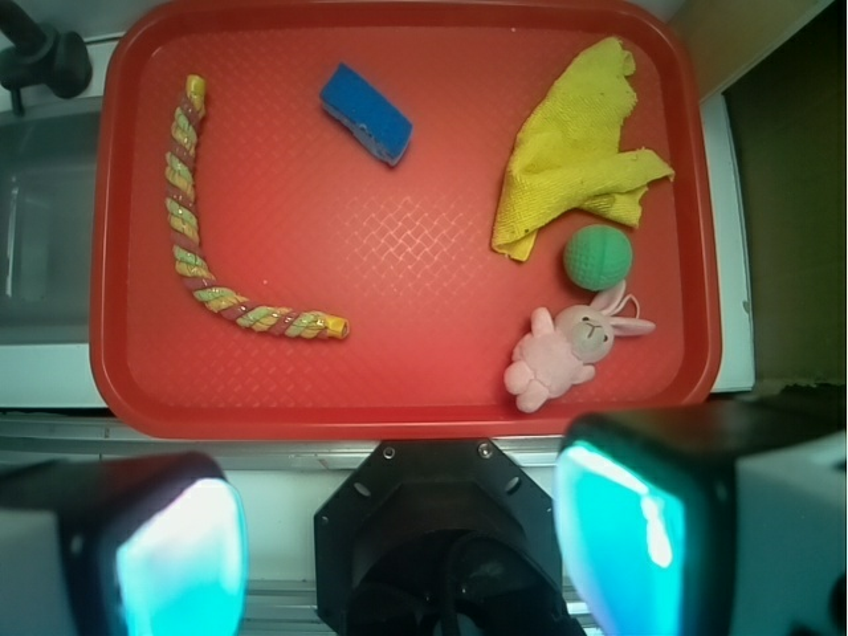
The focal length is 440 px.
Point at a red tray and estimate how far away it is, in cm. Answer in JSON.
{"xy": [396, 422], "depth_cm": 27.9}
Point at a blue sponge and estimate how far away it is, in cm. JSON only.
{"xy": [365, 113], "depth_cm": 28.7}
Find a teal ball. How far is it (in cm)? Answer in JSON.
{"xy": [599, 256], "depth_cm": 27.8}
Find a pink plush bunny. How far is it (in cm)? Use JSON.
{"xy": [570, 353], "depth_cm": 27.8}
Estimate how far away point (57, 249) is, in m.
0.308
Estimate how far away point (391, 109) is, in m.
0.289
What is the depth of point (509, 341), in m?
0.295
